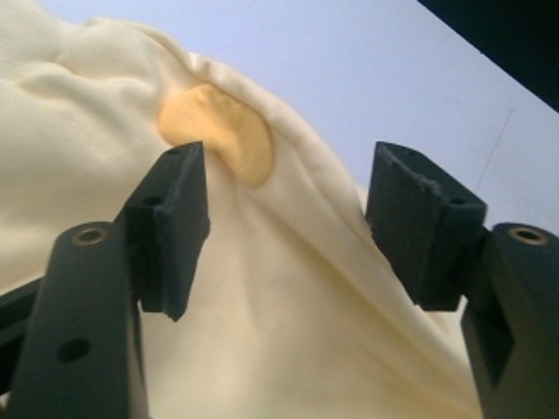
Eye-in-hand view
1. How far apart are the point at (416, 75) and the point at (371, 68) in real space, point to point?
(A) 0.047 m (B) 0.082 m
A
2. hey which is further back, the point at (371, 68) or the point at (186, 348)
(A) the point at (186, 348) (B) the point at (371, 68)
B
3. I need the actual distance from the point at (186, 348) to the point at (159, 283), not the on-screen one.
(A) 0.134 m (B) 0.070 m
B
